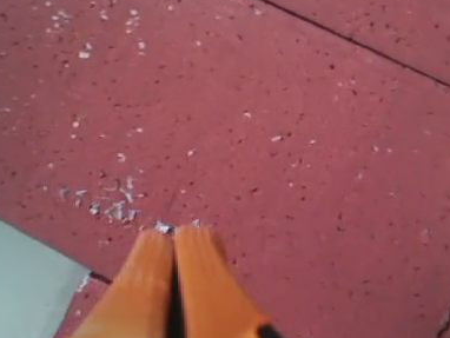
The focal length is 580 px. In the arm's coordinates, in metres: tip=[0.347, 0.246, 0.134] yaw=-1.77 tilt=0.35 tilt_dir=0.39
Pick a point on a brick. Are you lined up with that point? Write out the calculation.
Brick: at (61, 60)
Spot straight below the gripper: (226, 186)
Gap right in the picture ≈ -0.065 m
Gap up in the picture ≈ 0.046 m
Picture right, in the arm's axes = (cos(yaw), sin(yaw)) = (cos(-1.77), sin(-1.77)) = (-0.198, -0.980)
Picture up, in the arm's axes = (-sin(yaw), cos(yaw)) = (0.980, -0.198)
Move = gap right × picture right + gap up × picture up = -0.065 × (-0.198, -0.980) + 0.046 × (0.980, -0.198) = (0.058, 0.055) m
Goal = tip + move = (0.347, 0.246) + (0.058, 0.055) = (0.405, 0.301) m
Distance to move = √(0.058² + 0.055²) = 0.080 m
Lined up (within 0.02 m)? 0.080 ≥ 0.02, so no
